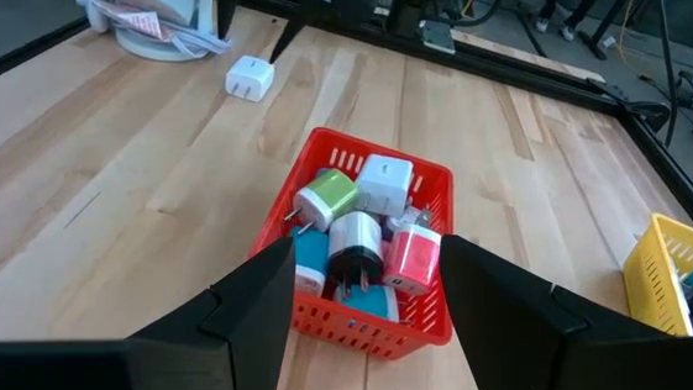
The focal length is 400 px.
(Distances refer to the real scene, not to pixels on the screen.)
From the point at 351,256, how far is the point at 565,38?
4.242 m

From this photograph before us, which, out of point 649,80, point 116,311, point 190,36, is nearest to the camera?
point 116,311

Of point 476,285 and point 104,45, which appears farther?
point 104,45

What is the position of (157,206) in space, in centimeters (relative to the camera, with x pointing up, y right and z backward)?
(-0.9, -13.9, -29.4)

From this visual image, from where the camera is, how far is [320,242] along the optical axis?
0.255m

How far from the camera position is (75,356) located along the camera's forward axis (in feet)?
0.113

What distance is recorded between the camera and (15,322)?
21.6 cm

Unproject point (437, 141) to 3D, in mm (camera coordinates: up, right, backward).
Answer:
(61, 103, -455)

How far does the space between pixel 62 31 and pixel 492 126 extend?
1.682ft

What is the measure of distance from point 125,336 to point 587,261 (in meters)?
0.373

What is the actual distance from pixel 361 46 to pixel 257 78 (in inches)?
9.63

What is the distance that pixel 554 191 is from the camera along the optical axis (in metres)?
0.436

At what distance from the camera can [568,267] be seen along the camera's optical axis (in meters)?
0.355

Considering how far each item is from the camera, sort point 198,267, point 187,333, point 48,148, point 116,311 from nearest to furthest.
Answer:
point 187,333, point 116,311, point 198,267, point 48,148

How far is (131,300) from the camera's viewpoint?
0.240m

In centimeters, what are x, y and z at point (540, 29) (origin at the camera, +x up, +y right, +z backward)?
(149.2, 174.0, -359.9)

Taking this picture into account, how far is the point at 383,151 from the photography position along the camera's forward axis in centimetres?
30.3

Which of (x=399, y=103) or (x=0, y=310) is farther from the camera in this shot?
(x=399, y=103)

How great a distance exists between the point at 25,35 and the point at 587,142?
2.410m

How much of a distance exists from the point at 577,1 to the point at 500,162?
4.013 meters

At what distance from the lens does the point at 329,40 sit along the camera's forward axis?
0.585 meters

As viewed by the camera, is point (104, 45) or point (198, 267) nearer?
point (198, 267)

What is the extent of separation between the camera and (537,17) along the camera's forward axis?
358.8 cm
